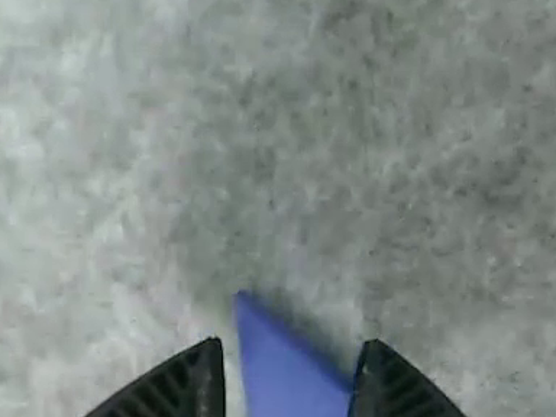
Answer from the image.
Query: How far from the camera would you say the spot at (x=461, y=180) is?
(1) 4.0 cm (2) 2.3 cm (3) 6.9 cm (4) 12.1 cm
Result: (4) 12.1 cm
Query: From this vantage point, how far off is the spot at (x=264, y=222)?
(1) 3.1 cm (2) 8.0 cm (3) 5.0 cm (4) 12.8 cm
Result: (4) 12.8 cm
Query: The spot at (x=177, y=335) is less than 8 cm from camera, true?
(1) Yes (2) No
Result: (2) No
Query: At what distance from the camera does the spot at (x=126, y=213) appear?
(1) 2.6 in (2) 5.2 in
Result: (2) 5.2 in
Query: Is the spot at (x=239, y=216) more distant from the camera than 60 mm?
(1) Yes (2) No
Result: (1) Yes
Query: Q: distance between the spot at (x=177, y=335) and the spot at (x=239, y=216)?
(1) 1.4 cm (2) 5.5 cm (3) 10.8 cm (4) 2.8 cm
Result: (4) 2.8 cm
